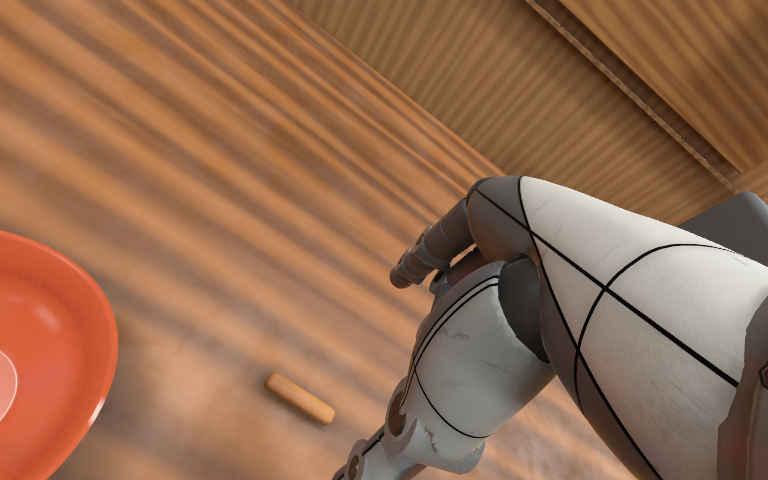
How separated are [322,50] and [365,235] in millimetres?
358

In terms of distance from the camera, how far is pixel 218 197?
0.345 meters

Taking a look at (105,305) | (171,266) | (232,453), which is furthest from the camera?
(171,266)

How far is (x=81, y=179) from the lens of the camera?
288 mm

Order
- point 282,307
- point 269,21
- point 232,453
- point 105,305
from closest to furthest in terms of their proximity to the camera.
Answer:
point 105,305 → point 232,453 → point 282,307 → point 269,21

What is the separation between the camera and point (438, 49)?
4.186 ft

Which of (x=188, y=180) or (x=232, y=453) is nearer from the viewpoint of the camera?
(x=232, y=453)

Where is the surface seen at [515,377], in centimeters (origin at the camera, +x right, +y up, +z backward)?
(2.9, -3.1, -8.2)

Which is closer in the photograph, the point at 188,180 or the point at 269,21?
the point at 188,180

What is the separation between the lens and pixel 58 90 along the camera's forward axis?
317 millimetres

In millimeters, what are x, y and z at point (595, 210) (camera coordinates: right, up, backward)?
(47, 7, -82)

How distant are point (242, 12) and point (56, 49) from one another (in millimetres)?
266

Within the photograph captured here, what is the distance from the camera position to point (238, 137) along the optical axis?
1.307 feet

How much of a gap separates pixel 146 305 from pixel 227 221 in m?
0.100

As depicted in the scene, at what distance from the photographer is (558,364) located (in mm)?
69

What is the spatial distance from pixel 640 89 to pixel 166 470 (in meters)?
1.502

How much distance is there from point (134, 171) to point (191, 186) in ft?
0.145

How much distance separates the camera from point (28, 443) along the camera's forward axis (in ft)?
0.616

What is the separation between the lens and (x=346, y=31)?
4.328 feet

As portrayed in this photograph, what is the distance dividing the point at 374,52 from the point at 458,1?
32.9cm

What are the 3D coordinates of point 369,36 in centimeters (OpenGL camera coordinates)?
(-5.2, 72.4, -130.9)

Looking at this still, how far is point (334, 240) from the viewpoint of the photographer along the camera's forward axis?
393 millimetres

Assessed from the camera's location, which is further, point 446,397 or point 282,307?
point 282,307
